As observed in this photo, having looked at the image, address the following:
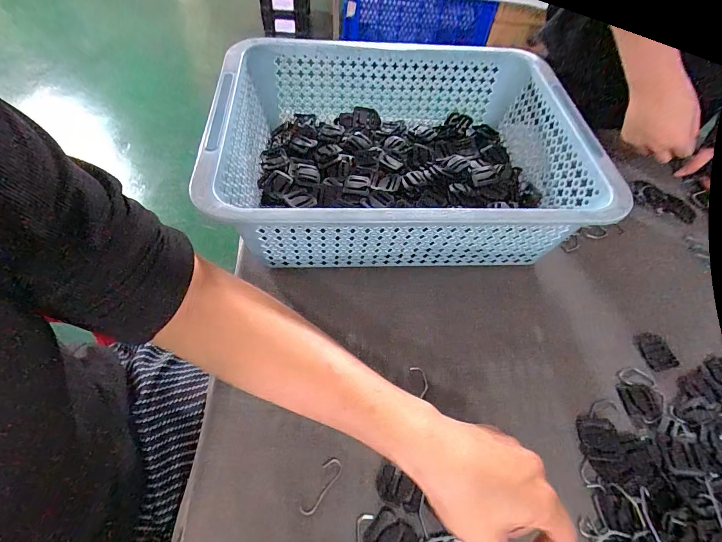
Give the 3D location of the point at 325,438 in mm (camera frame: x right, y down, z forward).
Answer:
(-30, 142, 311)

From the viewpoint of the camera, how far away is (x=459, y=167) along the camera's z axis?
468 mm

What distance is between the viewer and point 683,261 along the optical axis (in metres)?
0.45

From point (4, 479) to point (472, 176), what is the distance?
0.55 m

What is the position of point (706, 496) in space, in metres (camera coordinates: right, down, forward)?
(0.276, 0.180, 0.292)

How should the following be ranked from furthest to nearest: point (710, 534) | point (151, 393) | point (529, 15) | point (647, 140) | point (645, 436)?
point (529, 15), point (647, 140), point (151, 393), point (645, 436), point (710, 534)

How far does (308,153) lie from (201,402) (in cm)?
31.8

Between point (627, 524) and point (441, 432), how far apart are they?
0.19 m

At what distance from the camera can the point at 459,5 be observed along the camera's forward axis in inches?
64.41

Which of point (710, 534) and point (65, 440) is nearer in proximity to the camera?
point (710, 534)

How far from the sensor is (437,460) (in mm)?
225

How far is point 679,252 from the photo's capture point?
1.514ft

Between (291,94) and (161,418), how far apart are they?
42.0cm

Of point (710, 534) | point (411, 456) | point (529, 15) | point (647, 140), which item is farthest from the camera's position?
point (529, 15)

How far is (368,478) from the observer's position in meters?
0.30

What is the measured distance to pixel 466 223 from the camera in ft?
1.07

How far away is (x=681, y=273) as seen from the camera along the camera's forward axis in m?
0.45

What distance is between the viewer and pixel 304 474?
297 mm

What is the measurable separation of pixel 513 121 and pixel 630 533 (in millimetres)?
454

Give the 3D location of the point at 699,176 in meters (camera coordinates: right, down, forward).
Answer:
(0.486, -0.135, 0.526)

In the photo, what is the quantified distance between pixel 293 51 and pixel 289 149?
11.7cm

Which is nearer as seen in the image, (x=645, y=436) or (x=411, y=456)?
(x=411, y=456)

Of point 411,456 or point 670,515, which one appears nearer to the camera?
point 411,456
